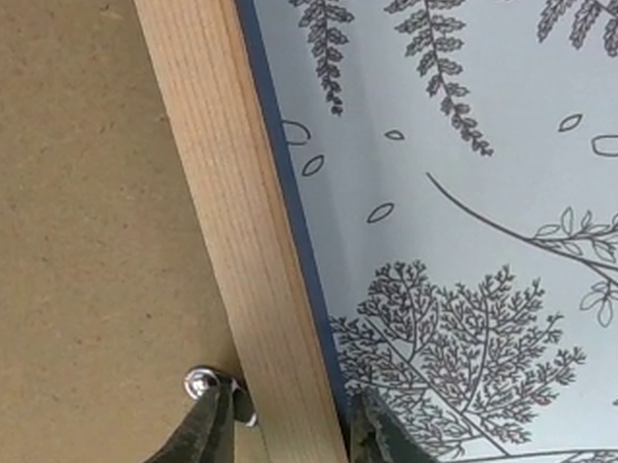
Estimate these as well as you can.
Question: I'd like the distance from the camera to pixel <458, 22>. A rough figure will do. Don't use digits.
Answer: Five inches.

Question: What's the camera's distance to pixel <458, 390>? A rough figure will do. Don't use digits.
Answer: Six inches.

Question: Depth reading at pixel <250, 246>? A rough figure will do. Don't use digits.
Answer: Five inches.

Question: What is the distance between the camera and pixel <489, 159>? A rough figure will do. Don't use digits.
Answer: Six inches.

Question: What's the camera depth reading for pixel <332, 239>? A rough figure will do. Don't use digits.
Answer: Six inches.

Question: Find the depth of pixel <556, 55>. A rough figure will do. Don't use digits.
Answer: Five inches.

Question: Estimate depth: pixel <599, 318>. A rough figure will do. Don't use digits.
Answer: Six inches.

